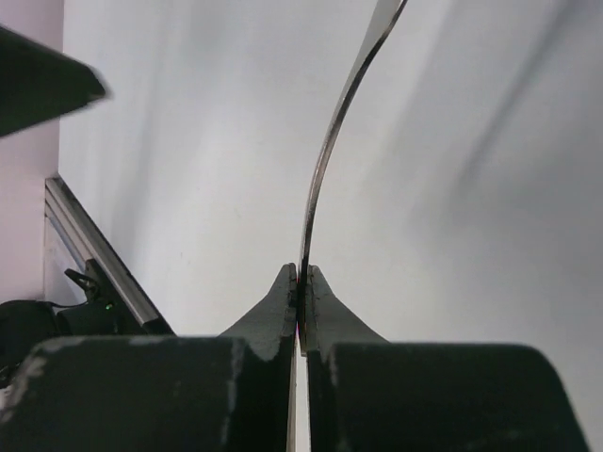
Q1. Hey, which is nearer the camera, the spot at pixel 244,298 or the spot at pixel 380,397?
A1. Comparing the spot at pixel 244,298 and the spot at pixel 380,397, the smaller distance from the camera belongs to the spot at pixel 380,397.

Q2. Is the spot at pixel 84,252 set back farther from the camera than the spot at pixel 127,35? Return a boolean.
A2. True

Q3. Which is the more faraway one, the spot at pixel 99,214 or the spot at pixel 40,266?
A3. Between the spot at pixel 99,214 and the spot at pixel 40,266, the one lying at greater depth is the spot at pixel 40,266.

Q4. Check: the spot at pixel 440,314 nearer than 20 inches to camera? Return a boolean.
A4. True

Q5. Next, the distance between the spot at pixel 127,35 and the spot at pixel 380,397.
A5. Going straight from the spot at pixel 127,35 to the spot at pixel 380,397 covers 18.1 inches.

